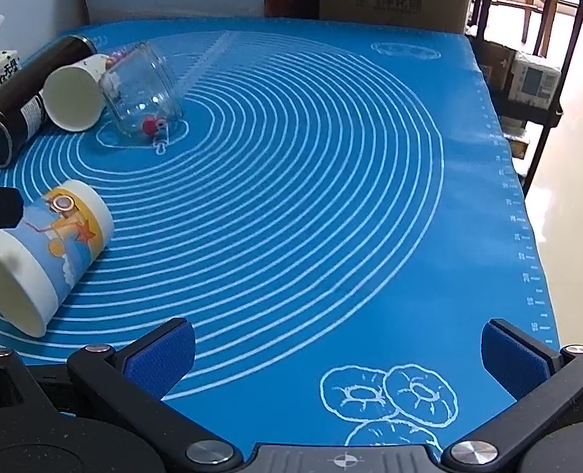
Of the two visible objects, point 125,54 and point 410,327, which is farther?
point 125,54

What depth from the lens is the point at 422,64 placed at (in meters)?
0.50

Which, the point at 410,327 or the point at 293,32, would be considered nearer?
the point at 410,327

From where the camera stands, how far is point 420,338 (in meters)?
0.24

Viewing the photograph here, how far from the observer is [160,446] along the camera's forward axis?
62 mm

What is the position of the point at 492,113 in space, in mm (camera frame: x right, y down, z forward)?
(206, -128, 418)

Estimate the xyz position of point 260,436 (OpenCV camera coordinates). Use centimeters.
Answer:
(-1.7, 9.6, 20.2)

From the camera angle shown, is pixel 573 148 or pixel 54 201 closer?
pixel 54 201

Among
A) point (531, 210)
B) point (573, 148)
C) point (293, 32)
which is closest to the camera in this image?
point (293, 32)

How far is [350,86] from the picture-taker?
0.46 metres

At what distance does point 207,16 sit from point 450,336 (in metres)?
0.63

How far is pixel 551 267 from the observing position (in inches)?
34.56

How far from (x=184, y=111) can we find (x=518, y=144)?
28.99 inches

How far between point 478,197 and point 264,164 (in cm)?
17.1

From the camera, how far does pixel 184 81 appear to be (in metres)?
0.48

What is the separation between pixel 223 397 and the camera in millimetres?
218

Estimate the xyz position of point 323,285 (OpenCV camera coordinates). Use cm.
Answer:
(1.9, 2.9, 26.8)

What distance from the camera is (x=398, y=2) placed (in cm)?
62.2

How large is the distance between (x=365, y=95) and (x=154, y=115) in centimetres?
21.2

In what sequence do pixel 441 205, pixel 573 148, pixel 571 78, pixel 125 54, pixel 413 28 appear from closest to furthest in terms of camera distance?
pixel 441 205, pixel 125 54, pixel 413 28, pixel 573 148, pixel 571 78

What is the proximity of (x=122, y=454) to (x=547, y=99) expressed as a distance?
2.721 ft

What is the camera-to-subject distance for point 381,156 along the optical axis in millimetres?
362

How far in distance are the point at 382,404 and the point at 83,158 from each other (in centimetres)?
32.9
